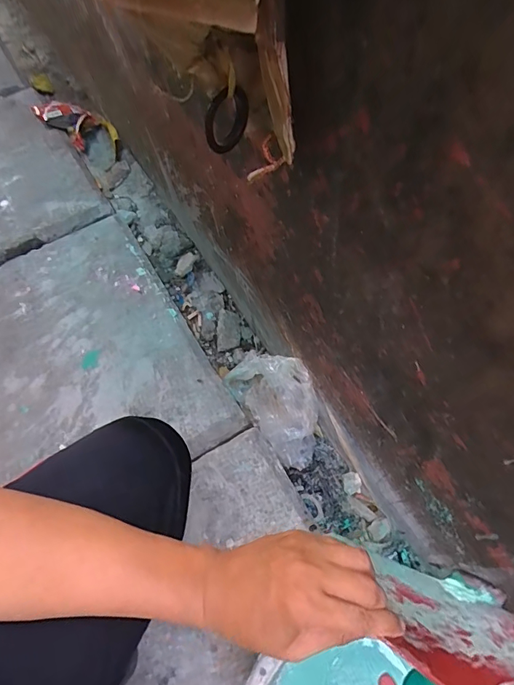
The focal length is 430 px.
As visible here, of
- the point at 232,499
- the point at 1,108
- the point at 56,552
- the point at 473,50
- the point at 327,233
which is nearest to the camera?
the point at 473,50

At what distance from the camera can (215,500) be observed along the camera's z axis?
2.156ft

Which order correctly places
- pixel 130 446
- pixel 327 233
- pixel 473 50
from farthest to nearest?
pixel 130 446 > pixel 327 233 > pixel 473 50

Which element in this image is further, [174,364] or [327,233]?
[174,364]

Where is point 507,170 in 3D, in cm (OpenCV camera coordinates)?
(12.1, -8.3, 20.5)

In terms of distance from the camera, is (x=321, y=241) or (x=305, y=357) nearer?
(x=321, y=241)

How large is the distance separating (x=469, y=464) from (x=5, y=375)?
2.631ft

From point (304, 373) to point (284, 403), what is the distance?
0.06 metres

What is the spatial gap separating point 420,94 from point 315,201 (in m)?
0.16

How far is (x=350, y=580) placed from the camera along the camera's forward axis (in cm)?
29.3

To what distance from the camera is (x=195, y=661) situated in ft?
1.85

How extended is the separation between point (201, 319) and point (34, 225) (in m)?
0.48

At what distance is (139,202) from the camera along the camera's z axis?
1.05 meters

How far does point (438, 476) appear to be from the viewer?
45.8 cm

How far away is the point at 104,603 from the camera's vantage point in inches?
12.23

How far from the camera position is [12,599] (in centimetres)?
29.7

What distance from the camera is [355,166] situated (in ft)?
1.00

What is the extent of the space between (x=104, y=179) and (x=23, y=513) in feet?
3.17

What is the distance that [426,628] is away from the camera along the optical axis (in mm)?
330

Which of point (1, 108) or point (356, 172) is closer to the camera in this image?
point (356, 172)

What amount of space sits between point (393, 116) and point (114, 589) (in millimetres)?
369

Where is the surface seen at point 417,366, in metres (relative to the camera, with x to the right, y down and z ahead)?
(0.142, 0.021, 0.377)

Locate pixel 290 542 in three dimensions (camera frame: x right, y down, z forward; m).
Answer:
(0.025, 0.151, 0.322)
